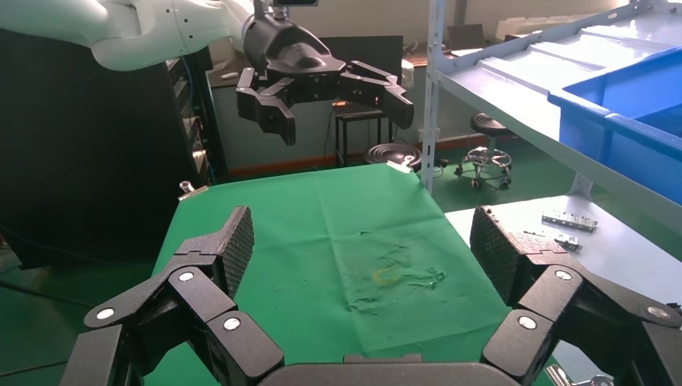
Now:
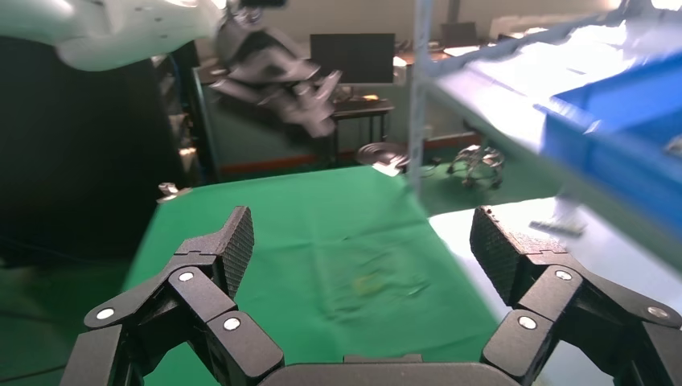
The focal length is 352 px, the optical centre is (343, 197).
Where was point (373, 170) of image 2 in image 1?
[387, 167]
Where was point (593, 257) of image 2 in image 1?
[606, 252]
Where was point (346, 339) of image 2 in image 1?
[366, 328]
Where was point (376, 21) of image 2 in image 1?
[384, 23]
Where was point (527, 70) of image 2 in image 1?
[540, 65]
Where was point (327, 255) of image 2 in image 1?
[345, 248]
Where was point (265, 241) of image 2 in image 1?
[283, 236]
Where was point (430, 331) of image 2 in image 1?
[449, 320]
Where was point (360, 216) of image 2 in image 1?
[375, 212]
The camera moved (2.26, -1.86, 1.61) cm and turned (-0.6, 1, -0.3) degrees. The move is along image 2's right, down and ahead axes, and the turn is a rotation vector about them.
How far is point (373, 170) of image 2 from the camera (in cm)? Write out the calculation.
In image 1: (387, 167)
Lens distortion: small
With the camera's turn undone = (387, 167) rotated by (0.6, -1, 0.3) degrees = (381, 164)
Parallax in x = 381 - 373 = 8 px, too small to triangulate
Depth ≈ 103.3 cm
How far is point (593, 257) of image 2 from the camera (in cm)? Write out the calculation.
In image 1: (606, 252)
Lens distortion: small
With the camera's turn undone = (606, 252) rotated by (0.6, -1, 0.3) degrees = (596, 249)
Parallax in y = 249 - 257 = -8 px, too small to triangulate
Depth ≈ 79.8 cm
